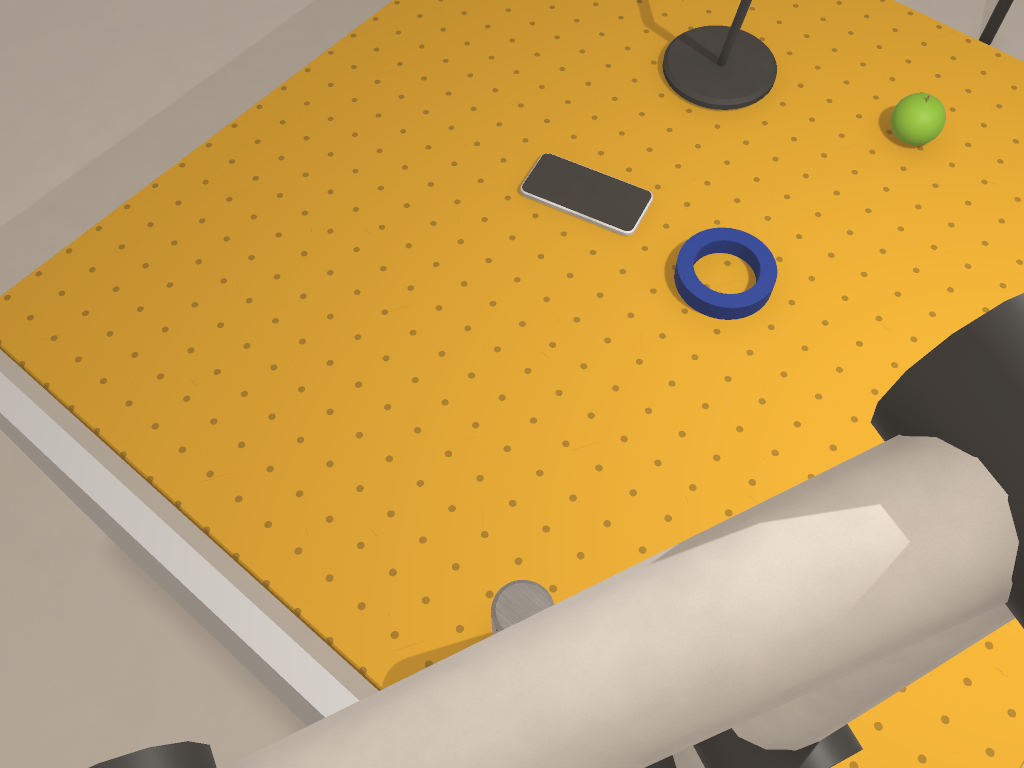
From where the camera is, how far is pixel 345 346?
1.08 meters

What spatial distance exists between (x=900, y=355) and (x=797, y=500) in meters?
0.74

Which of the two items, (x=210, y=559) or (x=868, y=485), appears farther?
(x=210, y=559)

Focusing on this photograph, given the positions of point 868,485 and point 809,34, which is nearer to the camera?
point 868,485

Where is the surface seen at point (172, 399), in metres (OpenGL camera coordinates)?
(-0.367, -0.017, -1.052)

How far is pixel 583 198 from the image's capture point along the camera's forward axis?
117.9 centimetres

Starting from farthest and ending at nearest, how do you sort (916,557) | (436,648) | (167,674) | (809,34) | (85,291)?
1. (167,674)
2. (809,34)
3. (85,291)
4. (436,648)
5. (916,557)

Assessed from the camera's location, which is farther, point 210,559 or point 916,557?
point 210,559

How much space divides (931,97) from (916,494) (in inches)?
38.06

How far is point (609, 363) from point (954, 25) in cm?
167.9

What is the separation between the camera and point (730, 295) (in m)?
1.09

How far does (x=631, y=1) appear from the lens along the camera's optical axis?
1369 millimetres

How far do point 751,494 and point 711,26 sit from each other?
26.72 inches

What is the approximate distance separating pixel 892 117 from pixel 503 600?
81.3 centimetres

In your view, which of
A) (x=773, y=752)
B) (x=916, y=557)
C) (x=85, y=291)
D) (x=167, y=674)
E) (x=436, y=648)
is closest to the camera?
(x=916, y=557)

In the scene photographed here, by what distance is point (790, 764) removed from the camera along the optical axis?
0.64m

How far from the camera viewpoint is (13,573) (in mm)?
1592

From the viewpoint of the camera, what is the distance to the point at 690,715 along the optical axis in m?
0.40

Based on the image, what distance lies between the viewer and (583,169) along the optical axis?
1.20 meters

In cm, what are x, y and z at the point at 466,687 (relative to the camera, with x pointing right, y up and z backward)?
(-2.0, -13.2, -42.3)

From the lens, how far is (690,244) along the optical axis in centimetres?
112.3

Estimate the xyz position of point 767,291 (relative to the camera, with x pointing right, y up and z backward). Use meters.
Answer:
(0.286, 0.104, -1.089)

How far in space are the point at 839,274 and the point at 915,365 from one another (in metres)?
0.77
